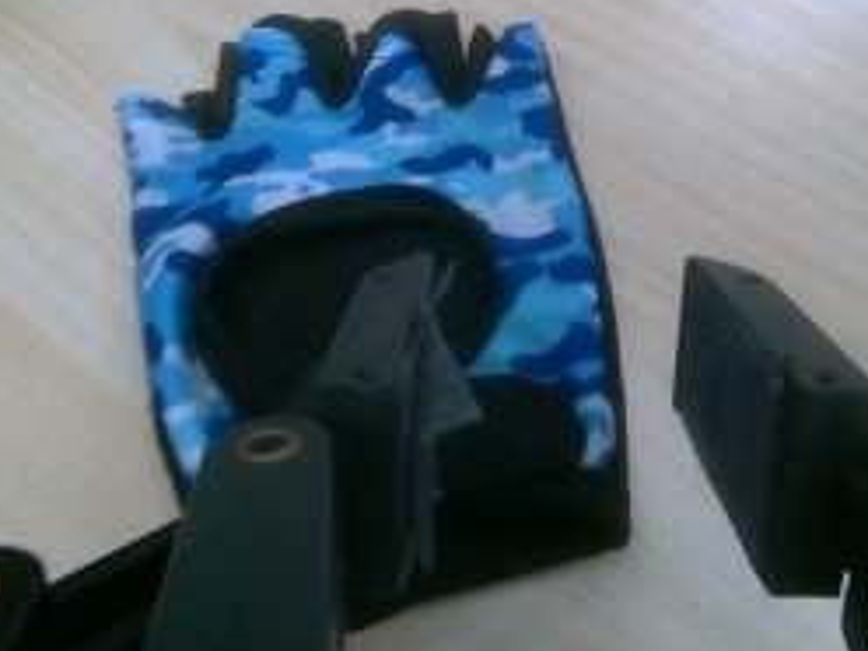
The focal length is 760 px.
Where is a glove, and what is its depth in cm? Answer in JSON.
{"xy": [362, 155], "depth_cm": 15.0}
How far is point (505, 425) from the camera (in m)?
0.125
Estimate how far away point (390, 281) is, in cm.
9.2
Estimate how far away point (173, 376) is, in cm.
11.8
